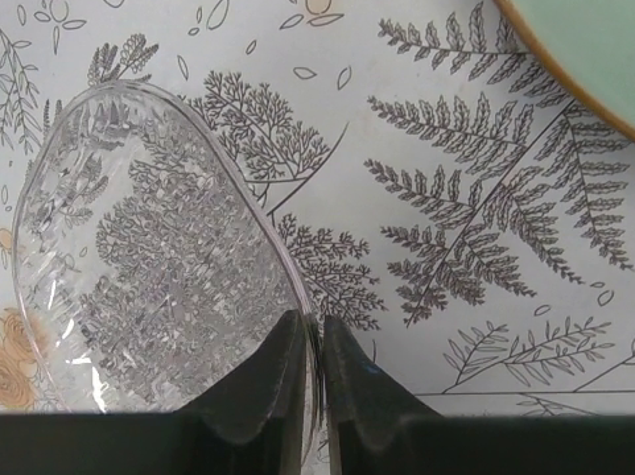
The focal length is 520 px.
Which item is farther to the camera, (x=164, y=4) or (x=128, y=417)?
(x=164, y=4)

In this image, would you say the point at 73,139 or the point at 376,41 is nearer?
the point at 376,41

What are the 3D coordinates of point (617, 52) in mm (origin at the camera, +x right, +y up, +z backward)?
(57, 35, -98)

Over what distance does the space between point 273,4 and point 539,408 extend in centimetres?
14.4

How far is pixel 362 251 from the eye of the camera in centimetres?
16.3

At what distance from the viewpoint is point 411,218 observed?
0.504ft

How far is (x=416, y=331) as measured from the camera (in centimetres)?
16.6

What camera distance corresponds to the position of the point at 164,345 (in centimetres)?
21.2

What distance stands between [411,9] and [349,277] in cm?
8.0

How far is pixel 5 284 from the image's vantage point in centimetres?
24.0

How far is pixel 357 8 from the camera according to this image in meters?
0.140

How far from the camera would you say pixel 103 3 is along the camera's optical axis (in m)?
0.169

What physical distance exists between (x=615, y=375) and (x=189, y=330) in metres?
0.148

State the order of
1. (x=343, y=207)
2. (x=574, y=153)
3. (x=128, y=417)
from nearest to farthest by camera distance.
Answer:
(x=128, y=417), (x=574, y=153), (x=343, y=207)

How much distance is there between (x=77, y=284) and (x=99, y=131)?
0.233 ft

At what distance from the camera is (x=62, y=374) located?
24.7cm

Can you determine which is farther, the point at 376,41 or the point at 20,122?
the point at 20,122

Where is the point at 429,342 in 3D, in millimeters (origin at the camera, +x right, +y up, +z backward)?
(36, -34, -165)

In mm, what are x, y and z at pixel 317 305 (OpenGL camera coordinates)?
(0, -23, -176)

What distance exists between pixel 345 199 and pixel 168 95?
68 mm

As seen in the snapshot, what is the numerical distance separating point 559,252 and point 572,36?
0.204 ft

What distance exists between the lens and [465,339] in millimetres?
160

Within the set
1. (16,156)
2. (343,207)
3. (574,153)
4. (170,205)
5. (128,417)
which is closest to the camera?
(128,417)
